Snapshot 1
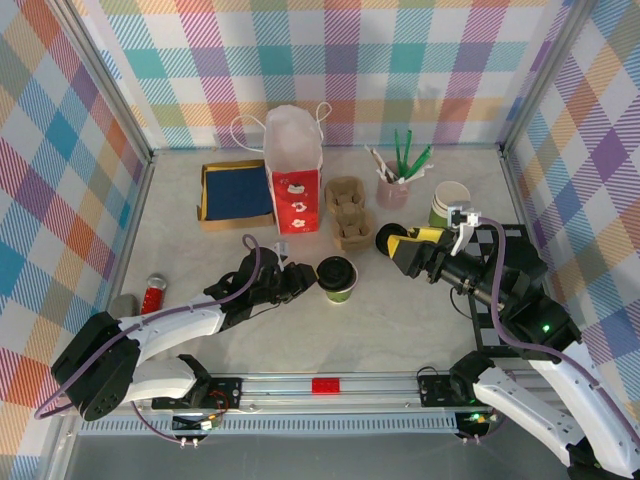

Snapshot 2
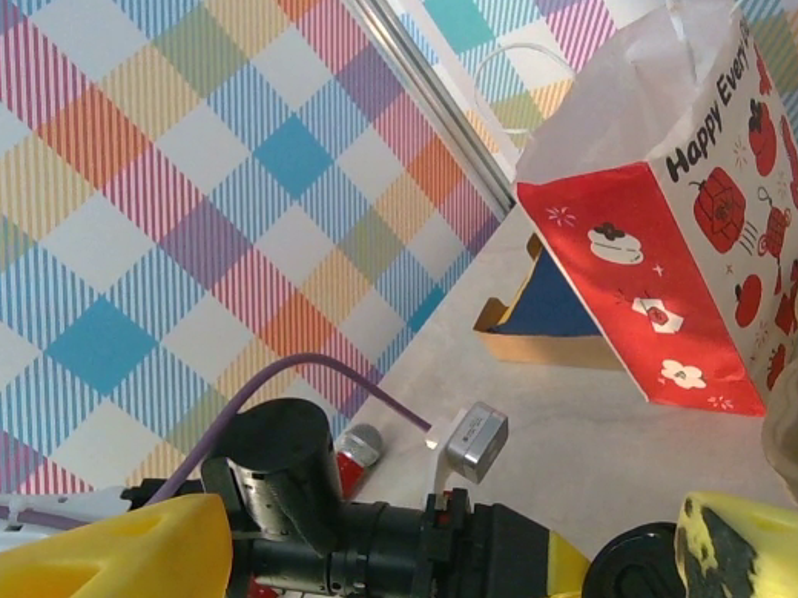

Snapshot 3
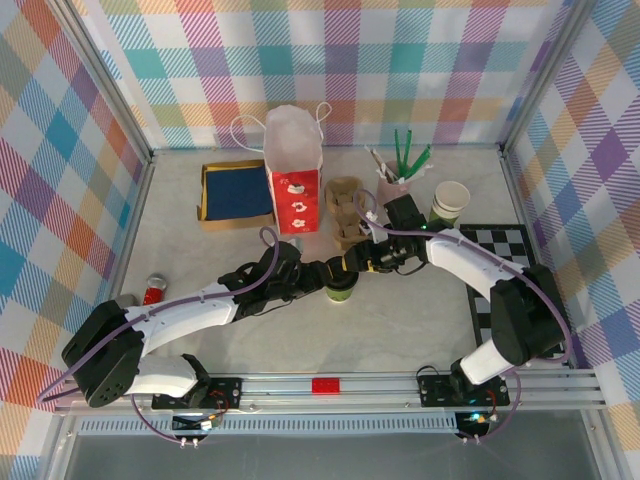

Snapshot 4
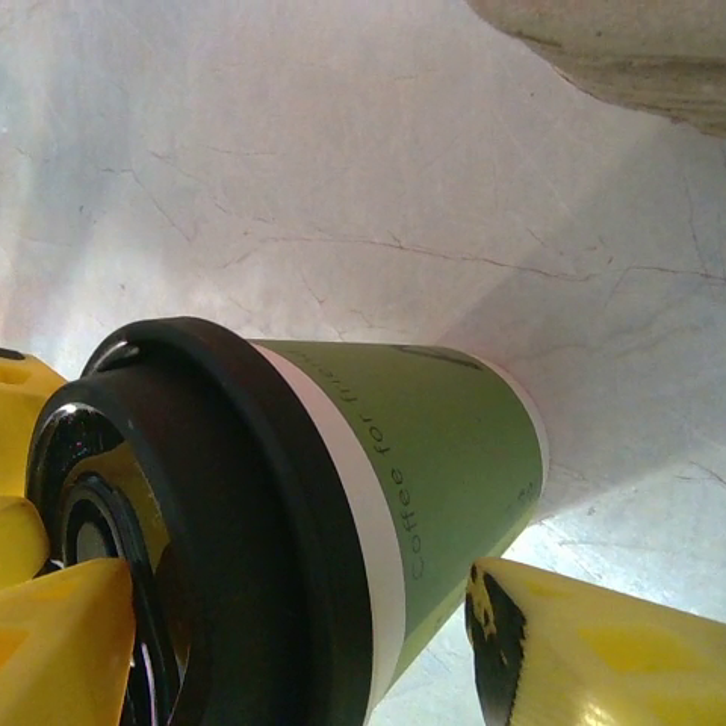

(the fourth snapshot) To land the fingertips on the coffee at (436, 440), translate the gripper 27 millimetres to the right, 6 millimetres up and 33 millimetres forward.
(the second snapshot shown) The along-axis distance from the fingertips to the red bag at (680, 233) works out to 289 millimetres.
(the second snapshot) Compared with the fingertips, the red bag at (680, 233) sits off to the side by 146 millimetres to the right.
